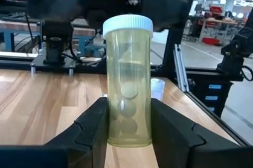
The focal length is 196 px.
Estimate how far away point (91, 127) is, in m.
0.069
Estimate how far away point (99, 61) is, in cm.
60.7
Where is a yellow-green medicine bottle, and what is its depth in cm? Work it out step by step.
Location: (128, 78)
Endpoints: (127, 14), (127, 147)
Size in the image = 147 - 14 = 133 px
Real size ≈ 6.3 cm
Distance = focal length · real size / size in the image = 196 · 6.3 / 133 = 9.3 cm
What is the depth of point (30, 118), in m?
0.346
